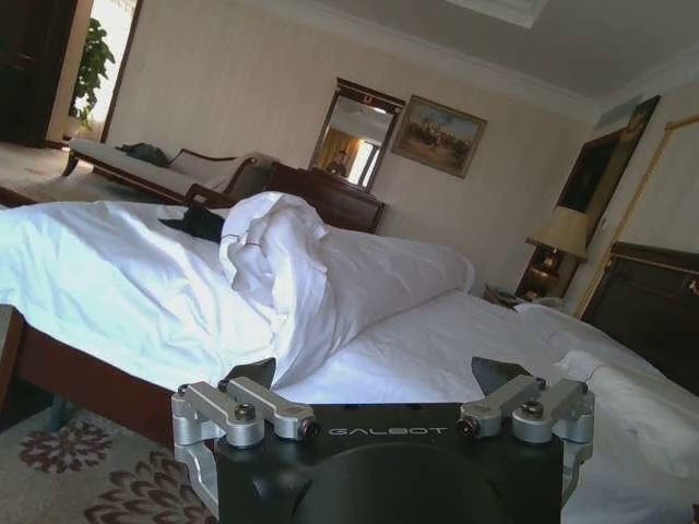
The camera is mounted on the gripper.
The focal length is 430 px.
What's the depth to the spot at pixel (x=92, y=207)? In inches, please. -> 45.6 in
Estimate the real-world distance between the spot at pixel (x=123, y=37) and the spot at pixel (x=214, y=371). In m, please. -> 5.115 m
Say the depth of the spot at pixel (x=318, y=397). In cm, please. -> 94.6 cm
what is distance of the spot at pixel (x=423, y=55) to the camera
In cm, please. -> 423.8 cm
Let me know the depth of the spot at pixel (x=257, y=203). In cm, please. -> 105.3 cm
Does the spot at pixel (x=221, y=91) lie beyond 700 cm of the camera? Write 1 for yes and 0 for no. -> 0
